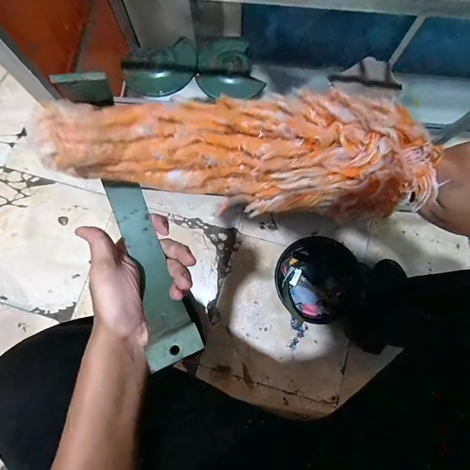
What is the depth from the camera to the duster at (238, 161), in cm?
23.6
